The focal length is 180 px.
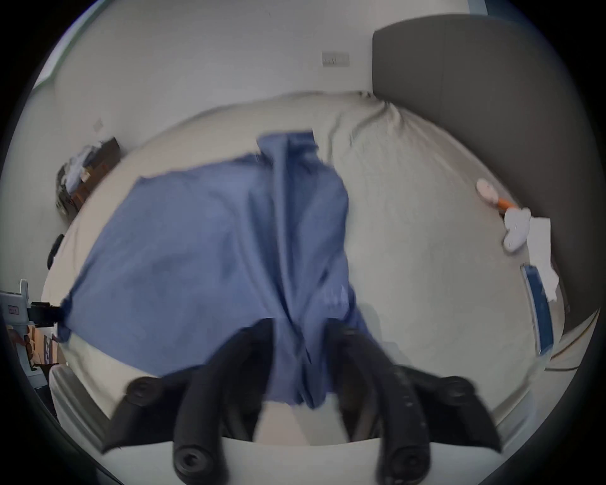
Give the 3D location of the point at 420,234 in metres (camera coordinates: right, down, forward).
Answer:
(0.158, -0.012, 0.208)

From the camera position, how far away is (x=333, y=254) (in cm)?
19.2

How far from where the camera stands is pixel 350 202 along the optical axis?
0.249 m

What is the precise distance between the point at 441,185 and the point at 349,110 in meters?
0.522

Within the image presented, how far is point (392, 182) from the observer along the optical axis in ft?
0.895

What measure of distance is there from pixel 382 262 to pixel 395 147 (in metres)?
0.322

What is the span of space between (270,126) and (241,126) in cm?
13.4

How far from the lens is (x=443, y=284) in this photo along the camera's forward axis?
0.545 feet

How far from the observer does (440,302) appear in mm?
155

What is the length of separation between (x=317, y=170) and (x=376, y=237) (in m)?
0.141

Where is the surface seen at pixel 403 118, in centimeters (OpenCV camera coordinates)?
(38.6, -48.0, 50.9)

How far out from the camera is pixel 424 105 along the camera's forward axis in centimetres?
47.8

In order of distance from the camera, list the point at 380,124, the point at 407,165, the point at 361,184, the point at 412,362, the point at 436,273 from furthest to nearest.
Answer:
the point at 380,124 → the point at 407,165 → the point at 361,184 → the point at 436,273 → the point at 412,362

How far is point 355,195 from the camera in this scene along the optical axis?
0.259 m

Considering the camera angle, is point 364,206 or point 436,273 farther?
point 364,206

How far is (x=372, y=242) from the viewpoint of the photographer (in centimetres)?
20.9

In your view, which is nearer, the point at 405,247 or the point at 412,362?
the point at 412,362

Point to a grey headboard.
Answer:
(491,109)
